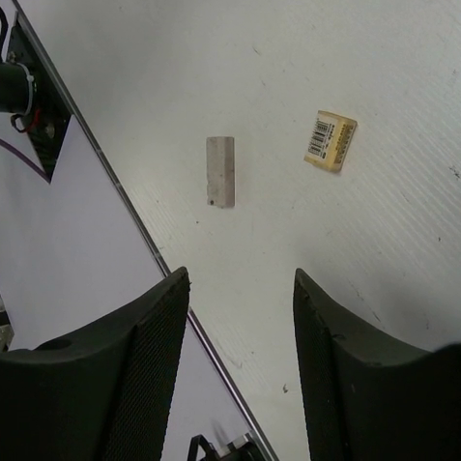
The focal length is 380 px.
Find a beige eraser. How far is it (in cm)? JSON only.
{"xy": [220, 147], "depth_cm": 29.2}
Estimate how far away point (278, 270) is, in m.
0.284
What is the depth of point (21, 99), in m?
0.483
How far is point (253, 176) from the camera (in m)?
0.288
